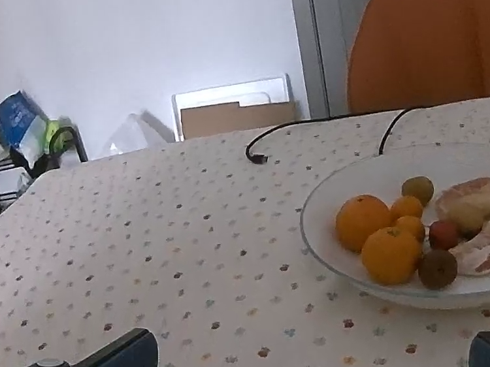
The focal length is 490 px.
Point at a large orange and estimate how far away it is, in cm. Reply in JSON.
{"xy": [363, 214], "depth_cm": 33.7}
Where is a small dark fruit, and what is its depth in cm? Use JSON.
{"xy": [436, 270], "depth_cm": 29.3}
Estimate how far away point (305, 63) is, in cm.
169.7
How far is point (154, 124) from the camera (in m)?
1.80
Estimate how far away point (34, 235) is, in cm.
47.7
